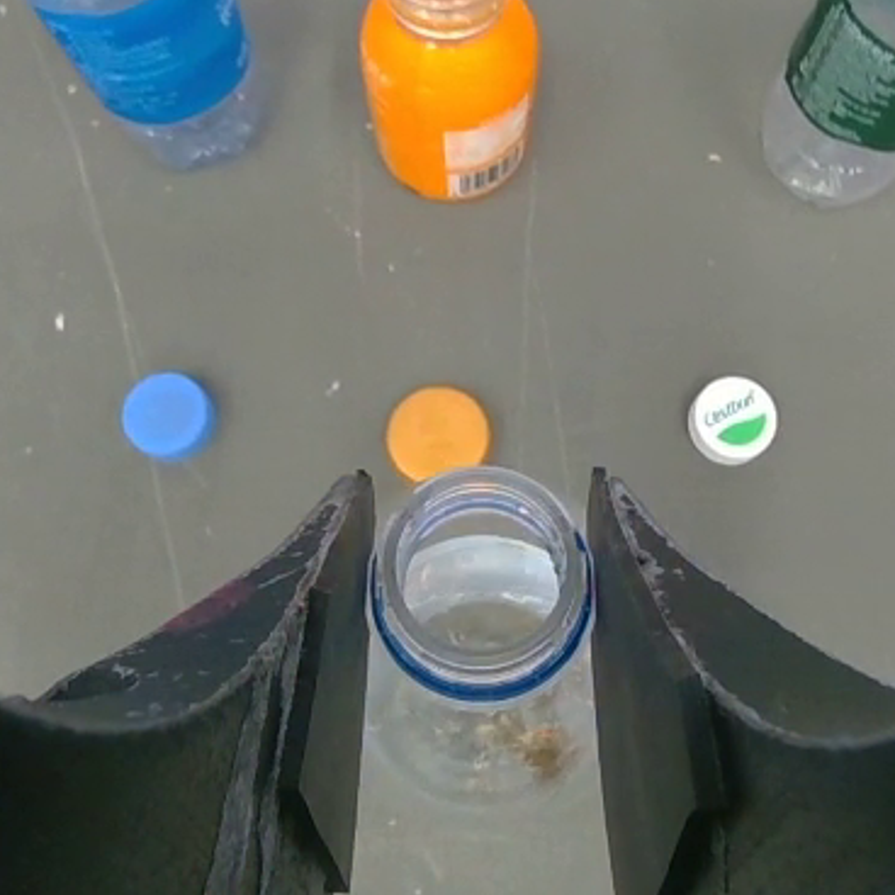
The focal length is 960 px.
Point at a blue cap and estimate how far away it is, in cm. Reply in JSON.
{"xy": [169, 414], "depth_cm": 35.7}
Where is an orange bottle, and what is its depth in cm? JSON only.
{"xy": [451, 42], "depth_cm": 31.3}
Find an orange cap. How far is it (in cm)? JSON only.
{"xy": [441, 431], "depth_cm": 35.8}
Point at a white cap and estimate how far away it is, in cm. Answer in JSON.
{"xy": [733, 421], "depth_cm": 36.3}
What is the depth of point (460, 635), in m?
0.14
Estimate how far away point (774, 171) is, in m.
0.40
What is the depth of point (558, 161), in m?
0.41
